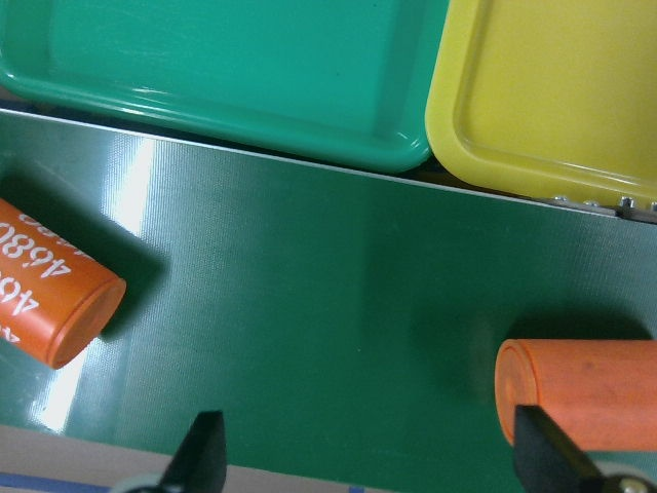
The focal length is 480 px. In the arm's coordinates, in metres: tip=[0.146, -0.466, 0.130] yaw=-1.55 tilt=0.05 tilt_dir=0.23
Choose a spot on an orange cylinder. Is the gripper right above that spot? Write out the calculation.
Orange cylinder: pixel (60, 297)
Going straight down, the gripper lands at: (357, 361)
Gap right in the image ≈ -0.117 m
Gap up in the image ≈ 0.038 m
Image right, in the arm's axes = (cos(yaw), sin(yaw)) = (cos(-1.55), sin(-1.55)) = (0.021, -1.000)
Image up, in the arm's axes = (-sin(yaw), cos(yaw)) = (1.000, 0.021)
Move = gap right × image right + gap up × image up = -0.117 × (0.021, -1.000) + 0.038 × (1.000, 0.021) = (0.036, 0.118) m
New position = tip + move = (0.146, -0.466) + (0.036, 0.118) = (0.182, -0.348) m
Length of the move = √(0.036² + 0.118²) = 0.123 m
Lined up (within 0.02 m)? 0.123 ≥ 0.02, so no
